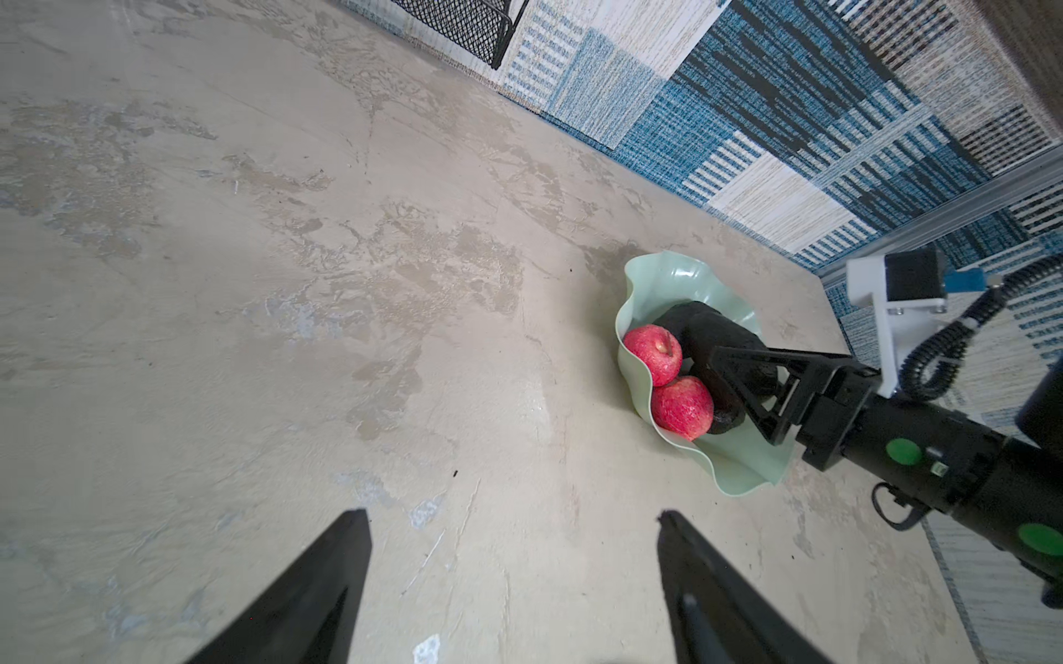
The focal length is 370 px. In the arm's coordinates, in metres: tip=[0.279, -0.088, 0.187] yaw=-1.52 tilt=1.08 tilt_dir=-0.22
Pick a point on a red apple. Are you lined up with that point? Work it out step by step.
Red apple: pixel (651, 342)
Spot straight below the gripper: (380, 556)
Gap right in the picture ≈ 0.201 m
Gap up in the picture ≈ 0.158 m
Picture right, in the arm's axes = (cos(yaw), sin(yaw)) = (cos(-1.52), sin(-1.52)) = (0.051, -0.999)
Picture up, in the arm's axes = (-sin(yaw), cos(yaw)) = (0.999, 0.051)
Move = gap right · picture right + gap up · picture up = 0.201 · (0.051, -0.999) + 0.158 · (0.999, 0.051) = (0.168, -0.193) m
New position = tip + move = (0.279, -0.088) + (0.168, -0.193) = (0.447, -0.281) m
Length of the move = √(0.168² + (-0.193)²) = 0.256 m
Lined up (within 0.02 m)? 0.256 ≥ 0.02, so no
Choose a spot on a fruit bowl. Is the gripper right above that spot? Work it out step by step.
Fruit bowl: pixel (670, 278)
Spot straight below the gripper: (380, 556)
Gap right in the picture ≈ 0.258 m
Gap up in the picture ≈ 0.250 m
Picture right, in the arm's axes = (cos(yaw), sin(yaw)) = (cos(-1.52), sin(-1.52)) = (0.051, -0.999)
Picture up, in the arm's axes = (-sin(yaw), cos(yaw)) = (0.999, 0.051)
Move = gap right · picture right + gap up · picture up = 0.258 · (0.051, -0.999) + 0.250 · (0.999, 0.051) = (0.263, -0.245) m
New position = tip + move = (0.279, -0.088) + (0.263, -0.245) = (0.542, -0.333) m
Length of the move = √(0.263² + (-0.245)²) = 0.359 m
Lined up (within 0.02 m)? 0.359 ≥ 0.02, so no
